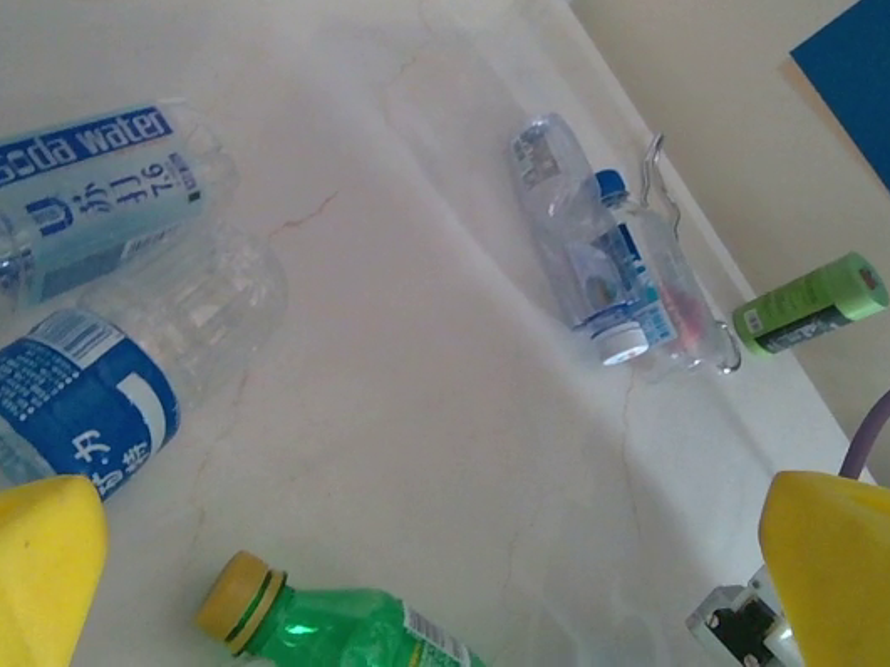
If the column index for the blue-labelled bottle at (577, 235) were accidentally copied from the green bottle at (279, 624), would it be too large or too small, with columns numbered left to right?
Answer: too small
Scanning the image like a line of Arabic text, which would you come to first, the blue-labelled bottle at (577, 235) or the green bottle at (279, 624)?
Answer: the blue-labelled bottle
